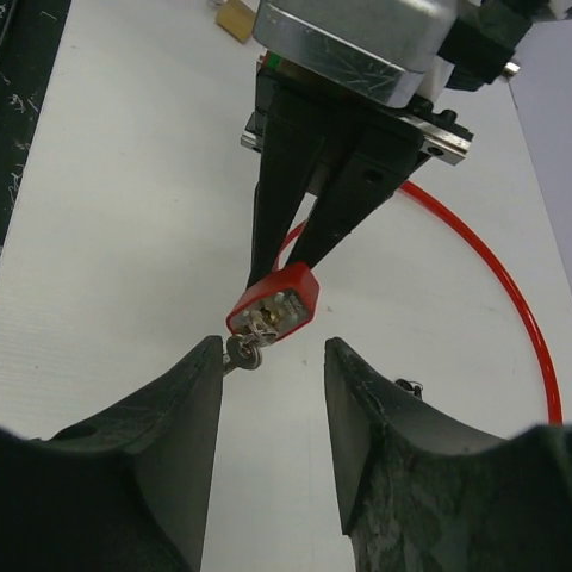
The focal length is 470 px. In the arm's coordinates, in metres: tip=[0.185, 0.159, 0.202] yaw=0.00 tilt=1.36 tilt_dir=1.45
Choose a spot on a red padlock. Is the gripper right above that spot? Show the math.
Red padlock: at (279, 303)
Spot straight below the gripper: (128, 437)
Gap right in the picture: about 0.010 m
Gap up in the picture: about 0.024 m
Picture right, in the arm's axes = (cos(yaw), sin(yaw)) = (cos(0.00), sin(0.00)) = (1.000, 0.000)
Picture up, in the arm's axes = (-sin(yaw), cos(yaw)) = (0.000, 1.000)
Move = gap right * picture right + gap up * picture up = 0.010 * (1.000, 0.000) + 0.024 * (0.000, 1.000) = (0.010, 0.024) m
New position = tip + move = (0.185, 0.159) + (0.010, 0.024) = (0.195, 0.183) m
Distance to move = sqrt(0.010^2 + 0.024^2) = 0.026 m
Lined up (within 0.02 m)? 0.026 >= 0.02, so no
